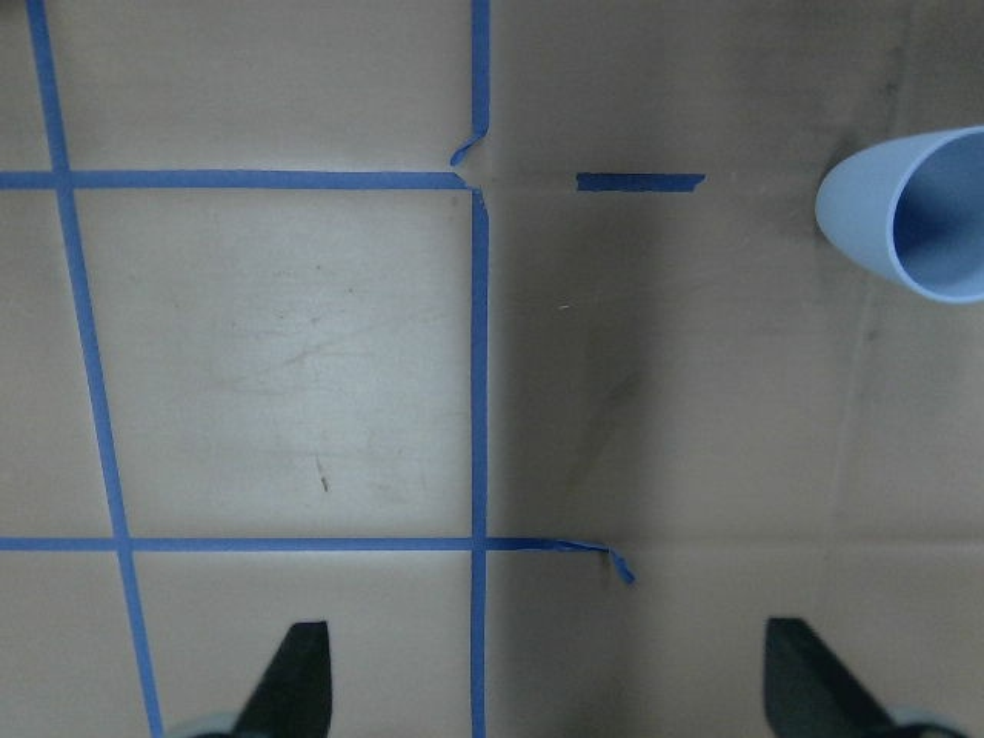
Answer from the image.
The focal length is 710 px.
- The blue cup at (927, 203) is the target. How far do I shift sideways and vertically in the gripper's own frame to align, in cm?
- Right 23 cm and up 13 cm
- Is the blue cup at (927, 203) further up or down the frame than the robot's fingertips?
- Up
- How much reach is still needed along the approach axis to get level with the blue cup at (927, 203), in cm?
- Approximately 25 cm
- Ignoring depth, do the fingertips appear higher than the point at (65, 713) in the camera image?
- Yes
